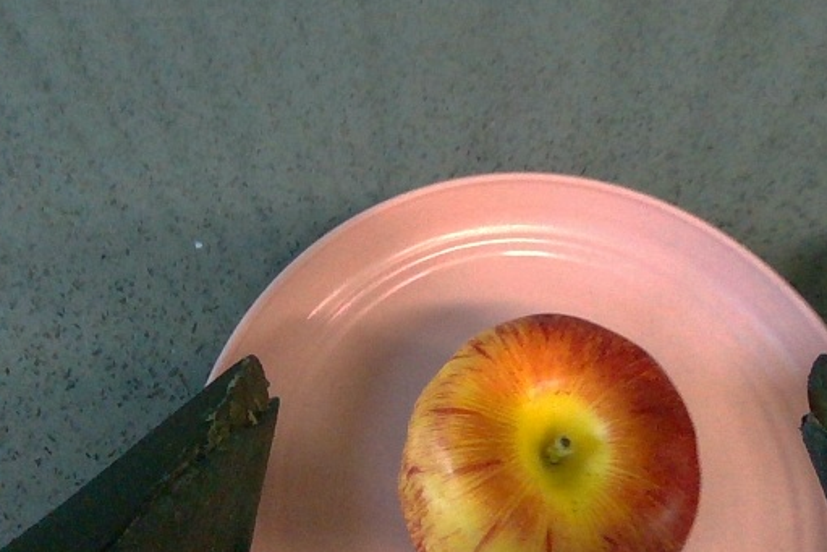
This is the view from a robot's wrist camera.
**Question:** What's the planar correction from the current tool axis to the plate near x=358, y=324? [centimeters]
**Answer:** 4.5 cm left, 6.4 cm down

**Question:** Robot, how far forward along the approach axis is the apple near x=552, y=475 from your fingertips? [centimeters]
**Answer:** ~1.2 cm

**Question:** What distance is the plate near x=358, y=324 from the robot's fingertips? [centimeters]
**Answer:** ~12.1 cm

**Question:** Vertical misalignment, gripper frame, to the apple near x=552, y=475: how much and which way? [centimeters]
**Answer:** 4.0 cm down

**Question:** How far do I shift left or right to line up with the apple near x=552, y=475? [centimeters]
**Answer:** 0.9 cm right

